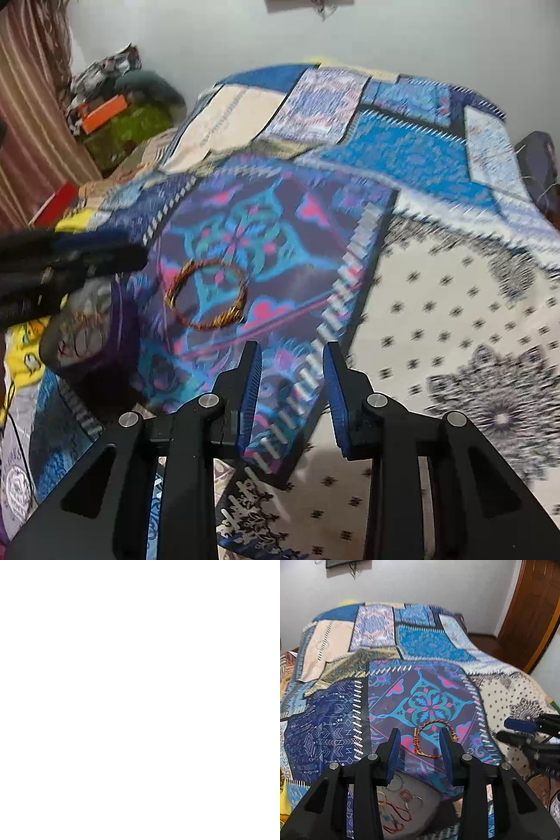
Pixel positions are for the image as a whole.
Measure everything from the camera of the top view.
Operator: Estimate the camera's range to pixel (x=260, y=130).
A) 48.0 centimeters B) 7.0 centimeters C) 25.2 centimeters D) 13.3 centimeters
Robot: A
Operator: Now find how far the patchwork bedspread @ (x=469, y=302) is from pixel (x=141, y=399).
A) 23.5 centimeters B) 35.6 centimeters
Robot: A
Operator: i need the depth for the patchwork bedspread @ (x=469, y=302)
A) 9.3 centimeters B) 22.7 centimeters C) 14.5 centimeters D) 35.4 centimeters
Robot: C
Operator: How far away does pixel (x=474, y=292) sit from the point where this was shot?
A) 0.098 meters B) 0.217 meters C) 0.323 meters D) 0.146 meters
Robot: D
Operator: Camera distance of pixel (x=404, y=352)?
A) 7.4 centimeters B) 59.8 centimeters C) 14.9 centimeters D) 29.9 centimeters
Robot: C
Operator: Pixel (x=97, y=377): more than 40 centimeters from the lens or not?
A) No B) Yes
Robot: A
